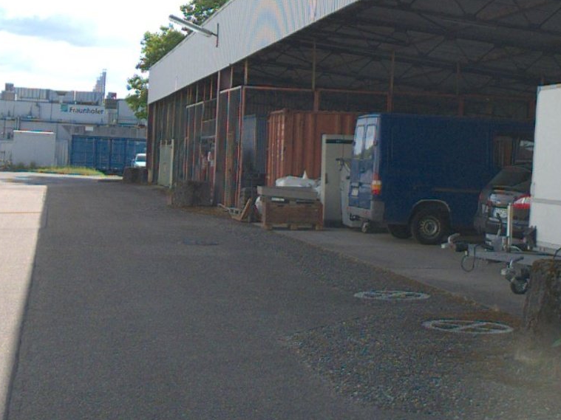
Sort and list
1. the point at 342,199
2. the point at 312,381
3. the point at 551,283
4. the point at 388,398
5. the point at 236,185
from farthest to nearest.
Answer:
the point at 236,185, the point at 342,199, the point at 551,283, the point at 312,381, the point at 388,398

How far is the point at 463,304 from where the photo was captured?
12.9 meters

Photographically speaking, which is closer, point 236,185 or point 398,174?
point 398,174

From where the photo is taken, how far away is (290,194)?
2509 cm

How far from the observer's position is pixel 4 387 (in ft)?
25.1

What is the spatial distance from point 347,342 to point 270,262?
23.7 ft

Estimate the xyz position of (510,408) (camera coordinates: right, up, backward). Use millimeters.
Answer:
(1423, -1173, -7561)

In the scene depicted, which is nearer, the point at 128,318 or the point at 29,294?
the point at 128,318

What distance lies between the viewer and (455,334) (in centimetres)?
1062

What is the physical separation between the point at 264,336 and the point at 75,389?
2.78 meters

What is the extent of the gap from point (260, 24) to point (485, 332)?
59.5 feet

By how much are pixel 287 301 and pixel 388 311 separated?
1134 mm

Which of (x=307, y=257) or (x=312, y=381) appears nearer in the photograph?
(x=312, y=381)

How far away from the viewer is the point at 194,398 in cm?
768

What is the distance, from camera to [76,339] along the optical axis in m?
9.80

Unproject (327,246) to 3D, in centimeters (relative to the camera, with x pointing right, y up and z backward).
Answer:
(80, -59, -2061)

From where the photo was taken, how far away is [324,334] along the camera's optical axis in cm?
1047

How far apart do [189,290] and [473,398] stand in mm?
6060

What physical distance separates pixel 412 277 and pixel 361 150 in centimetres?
791

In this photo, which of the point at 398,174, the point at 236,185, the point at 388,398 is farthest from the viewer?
the point at 236,185

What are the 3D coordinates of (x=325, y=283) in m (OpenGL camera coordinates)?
(0.55, -0.86, -14.88)

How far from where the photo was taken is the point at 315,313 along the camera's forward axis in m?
11.8

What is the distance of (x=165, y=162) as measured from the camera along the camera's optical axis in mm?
53622
